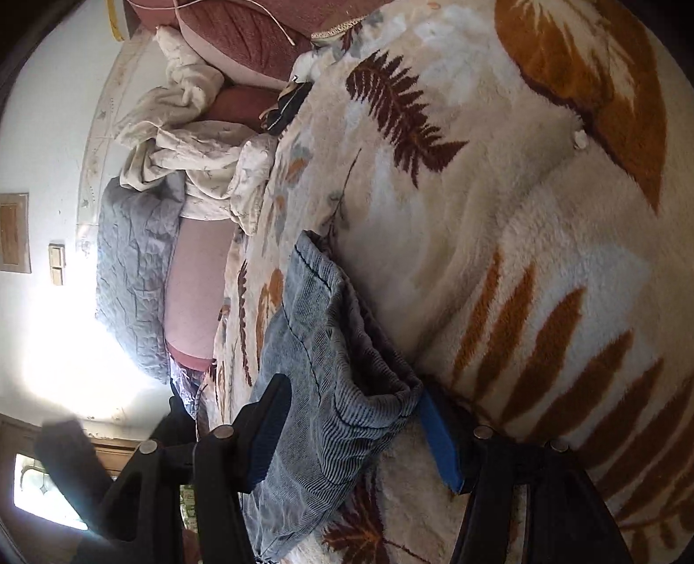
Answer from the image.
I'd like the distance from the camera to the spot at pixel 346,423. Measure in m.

0.097

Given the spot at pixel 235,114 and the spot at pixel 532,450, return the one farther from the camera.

spot at pixel 235,114

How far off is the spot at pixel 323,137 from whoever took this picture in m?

0.257

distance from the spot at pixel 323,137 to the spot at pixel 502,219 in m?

0.233

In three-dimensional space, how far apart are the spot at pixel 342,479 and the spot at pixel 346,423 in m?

0.048

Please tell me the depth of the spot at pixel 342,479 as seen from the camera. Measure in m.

0.113

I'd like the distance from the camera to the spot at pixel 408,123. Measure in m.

0.145

